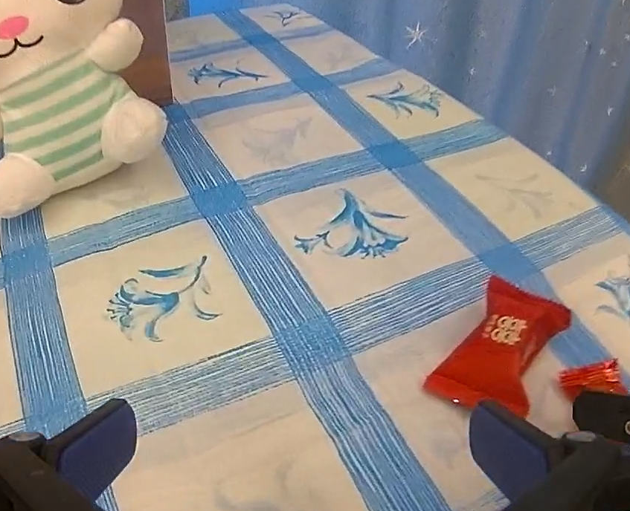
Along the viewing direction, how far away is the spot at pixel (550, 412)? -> 0.229 m
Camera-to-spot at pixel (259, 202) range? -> 0.318 m
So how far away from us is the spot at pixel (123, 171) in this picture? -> 0.335 m
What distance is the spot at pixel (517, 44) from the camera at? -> 0.650 m
